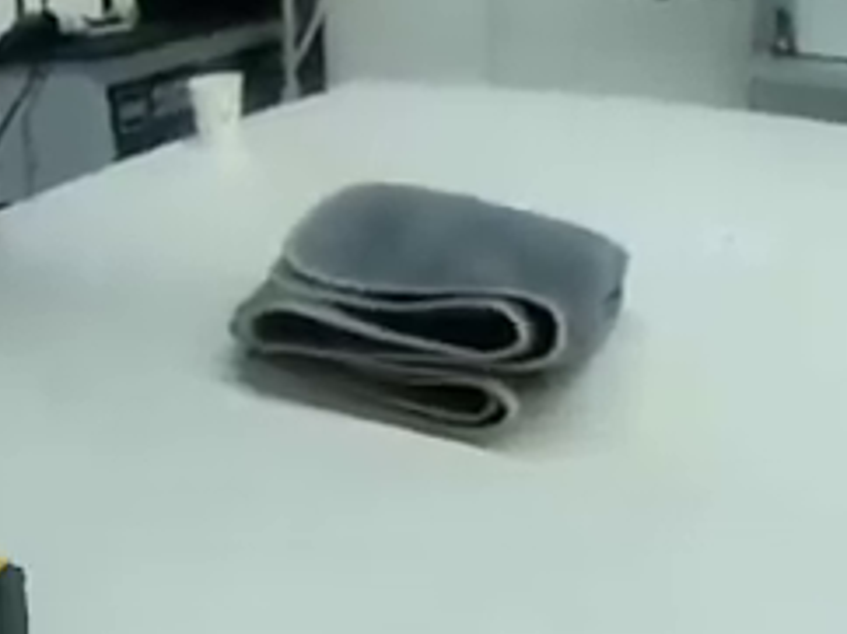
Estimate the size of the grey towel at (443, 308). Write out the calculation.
Physical size ≈ 18.4 cm
Opposite edges: (277, 265), (596, 349)
Apparent size = √((596 − 277)² + (349 − 265)²) = 330 px
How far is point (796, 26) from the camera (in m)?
2.087
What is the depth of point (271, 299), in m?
0.395
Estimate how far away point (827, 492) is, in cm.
29.7
